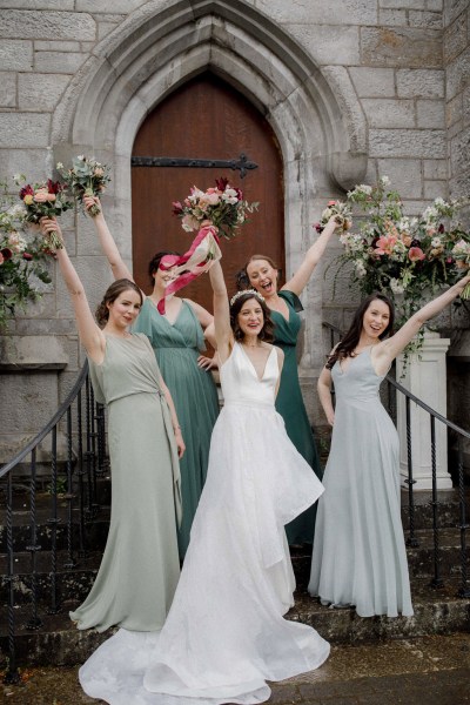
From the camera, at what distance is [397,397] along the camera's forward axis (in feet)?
16.9

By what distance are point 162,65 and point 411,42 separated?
6.84 ft

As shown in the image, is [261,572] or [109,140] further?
[109,140]

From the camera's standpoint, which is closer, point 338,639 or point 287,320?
point 338,639

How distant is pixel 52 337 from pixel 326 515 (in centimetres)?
268

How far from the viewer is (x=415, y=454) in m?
4.95

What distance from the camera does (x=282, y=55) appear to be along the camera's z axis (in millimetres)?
5840

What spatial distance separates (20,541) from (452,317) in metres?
3.73

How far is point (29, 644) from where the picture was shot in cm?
332

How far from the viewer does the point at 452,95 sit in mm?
5836

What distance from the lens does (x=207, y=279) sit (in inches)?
236

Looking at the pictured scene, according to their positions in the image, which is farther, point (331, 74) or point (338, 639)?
point (331, 74)

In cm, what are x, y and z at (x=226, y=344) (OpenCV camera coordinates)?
(-4, -4, 360)

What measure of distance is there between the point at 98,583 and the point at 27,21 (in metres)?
4.32

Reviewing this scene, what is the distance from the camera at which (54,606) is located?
355 cm

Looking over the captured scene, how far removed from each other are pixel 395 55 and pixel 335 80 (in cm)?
58

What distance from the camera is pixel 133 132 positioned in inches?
229

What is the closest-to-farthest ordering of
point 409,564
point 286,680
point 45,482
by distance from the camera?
1. point 286,680
2. point 409,564
3. point 45,482

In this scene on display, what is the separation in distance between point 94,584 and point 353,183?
375 cm

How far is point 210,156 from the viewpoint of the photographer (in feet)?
19.8

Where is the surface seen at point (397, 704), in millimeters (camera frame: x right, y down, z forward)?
(674, 1458, 2957)

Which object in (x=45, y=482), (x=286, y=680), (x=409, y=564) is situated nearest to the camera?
(x=286, y=680)

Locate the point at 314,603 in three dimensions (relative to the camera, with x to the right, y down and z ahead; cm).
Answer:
(41, 130, 369)
